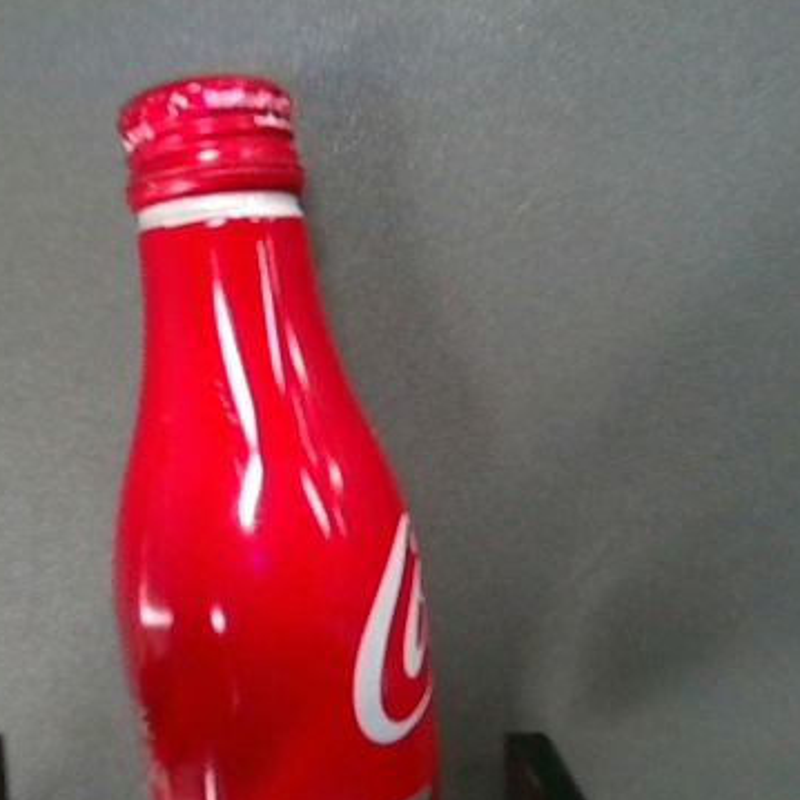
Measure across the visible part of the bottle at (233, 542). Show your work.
Real size: about 4.6 cm
Opposite edges: (117, 556), (409, 523)
Apparent size = sqrt((409 - 117)^2 + (556 - 523)^2) = 294 px
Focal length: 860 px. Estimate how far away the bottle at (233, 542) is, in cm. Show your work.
Depth = focal length * real size / apparent size = 860 * 4.6 / 294 = 13.5 cm
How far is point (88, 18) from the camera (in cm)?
15.7
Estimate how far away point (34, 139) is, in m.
0.161
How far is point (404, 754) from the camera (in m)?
0.131
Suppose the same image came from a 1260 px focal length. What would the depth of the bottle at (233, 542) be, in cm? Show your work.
Depth = focal length * real size / apparent size = 1260 * 4.6 / 294 = 19.7 cm
